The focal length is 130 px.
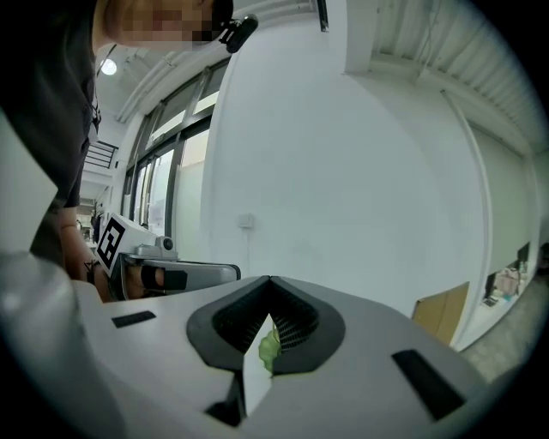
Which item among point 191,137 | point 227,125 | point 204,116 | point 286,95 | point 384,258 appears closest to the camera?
point 384,258

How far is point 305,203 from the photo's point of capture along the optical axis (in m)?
0.688

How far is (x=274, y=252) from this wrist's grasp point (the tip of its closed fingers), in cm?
63.5

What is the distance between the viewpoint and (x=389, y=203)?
0.553m

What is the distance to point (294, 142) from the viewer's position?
2.392 feet

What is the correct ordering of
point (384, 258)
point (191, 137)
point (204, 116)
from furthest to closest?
point (191, 137)
point (204, 116)
point (384, 258)

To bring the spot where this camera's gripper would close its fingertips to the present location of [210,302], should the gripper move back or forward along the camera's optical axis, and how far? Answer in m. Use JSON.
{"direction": "back", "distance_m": 0.048}

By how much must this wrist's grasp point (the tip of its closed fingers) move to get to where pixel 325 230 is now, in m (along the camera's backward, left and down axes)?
(-0.542, -0.291, 0.031)

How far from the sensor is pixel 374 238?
0.568 m

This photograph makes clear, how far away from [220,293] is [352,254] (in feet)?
2.339

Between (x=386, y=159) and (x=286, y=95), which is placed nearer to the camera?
(x=386, y=159)

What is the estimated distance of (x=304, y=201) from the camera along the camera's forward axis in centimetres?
69.2

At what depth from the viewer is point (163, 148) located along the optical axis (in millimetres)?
1694

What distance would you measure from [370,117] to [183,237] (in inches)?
83.17

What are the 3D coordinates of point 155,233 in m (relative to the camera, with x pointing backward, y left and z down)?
(-1.573, 1.752, 0.294)

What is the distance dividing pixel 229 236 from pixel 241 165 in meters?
0.478

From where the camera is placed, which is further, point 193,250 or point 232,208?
point 193,250

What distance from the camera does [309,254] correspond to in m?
0.664

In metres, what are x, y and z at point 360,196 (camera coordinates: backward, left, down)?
(-0.604, -0.471, -0.093)

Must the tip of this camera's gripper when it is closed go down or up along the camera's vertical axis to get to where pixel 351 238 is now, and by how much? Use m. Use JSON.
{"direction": "down", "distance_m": 0.074}

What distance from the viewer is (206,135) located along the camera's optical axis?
4.806 feet

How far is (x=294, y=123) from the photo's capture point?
736mm

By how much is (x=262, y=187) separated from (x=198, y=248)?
1090 mm

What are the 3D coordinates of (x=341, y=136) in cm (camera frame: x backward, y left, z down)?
(-64.6, -41.6, -45.9)

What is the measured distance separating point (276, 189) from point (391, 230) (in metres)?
0.681

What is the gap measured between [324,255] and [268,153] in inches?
27.04

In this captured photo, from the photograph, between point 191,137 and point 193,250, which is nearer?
point 193,250
